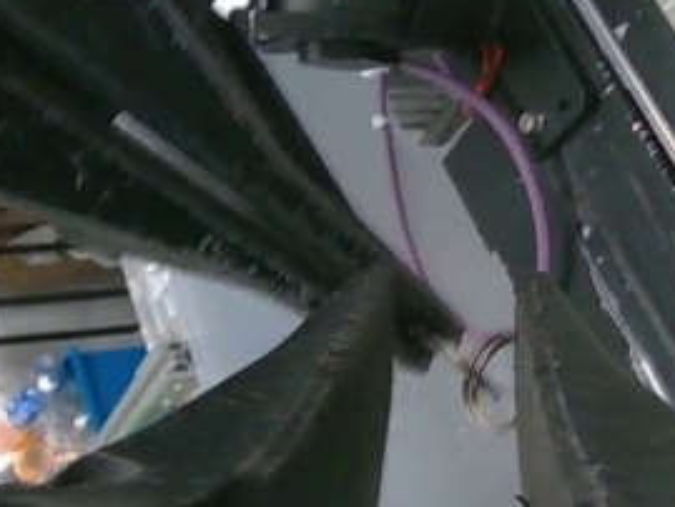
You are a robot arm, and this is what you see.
The spot at pixel (41,129) or the spot at pixel (302,84), which one's closer?
The spot at pixel (41,129).
Guess how far the spot at pixel (43,314) is from the lens. Answer in m.
2.302 metres.
Under 0.14 metres from the camera, the spot at pixel (304,415)? Yes or no?
Yes.
Estimate depth: the spot at pixel (191,234). Answer in m.
0.146 metres.
Ranking the spot at pixel (126,415) and the spot at pixel (171,94) by distance from the camera, which comes out farther?
The spot at pixel (126,415).
